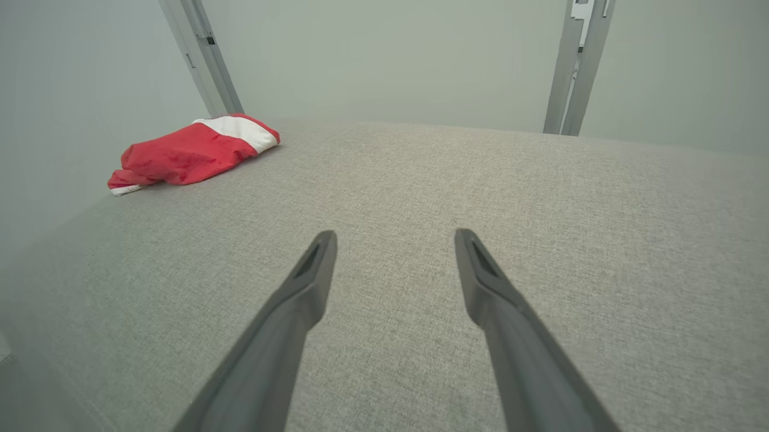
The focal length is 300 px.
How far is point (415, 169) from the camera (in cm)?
33.3
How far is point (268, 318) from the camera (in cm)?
7.2
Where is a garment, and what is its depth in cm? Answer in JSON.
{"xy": [189, 155], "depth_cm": 38.2}
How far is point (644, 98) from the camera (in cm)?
55.0
